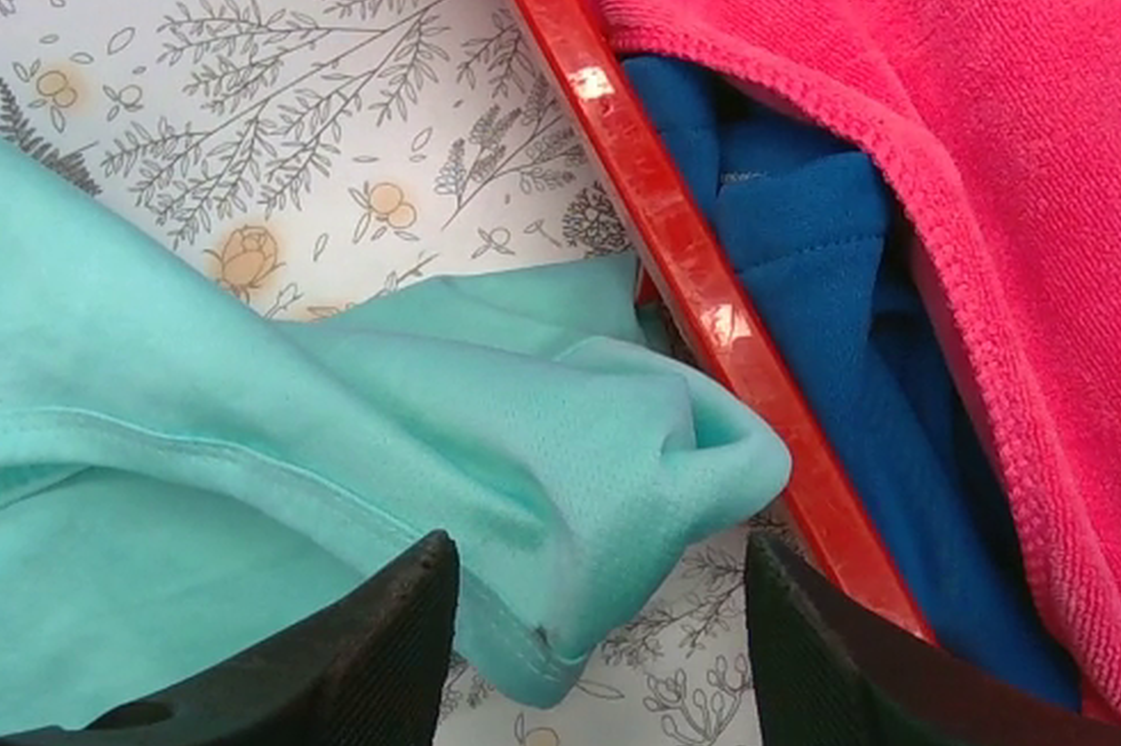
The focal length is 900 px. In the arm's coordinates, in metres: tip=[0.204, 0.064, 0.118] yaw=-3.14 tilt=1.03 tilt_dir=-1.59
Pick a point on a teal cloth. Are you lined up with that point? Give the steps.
Teal cloth: at (74, 543)
Going straight down, the gripper lands at: (597, 557)
Offset right in the picture ≈ -0.139 m
Offset up in the picture ≈ 0.005 m
Picture right, in the arm's axes = (cos(yaw), sin(yaw)) = (cos(-3.14), sin(-3.14)) = (-1.000, -0.002)
Picture up, in the arm's axes = (-sin(yaw), cos(yaw)) = (0.002, -1.000)
Move = offset right × picture right + offset up × picture up = -0.139 × (-1.000, -0.002) + 0.005 × (0.002, -1.000) = (0.139, -0.005) m
Target = tip + move = (0.204, 0.064) + (0.139, -0.005) = (0.343, 0.059) m
Distance to move = √(0.139² + (-0.005)²) = 0.139 m
Lined up (within 0.02 m)? 0.139 ≥ 0.02, so no
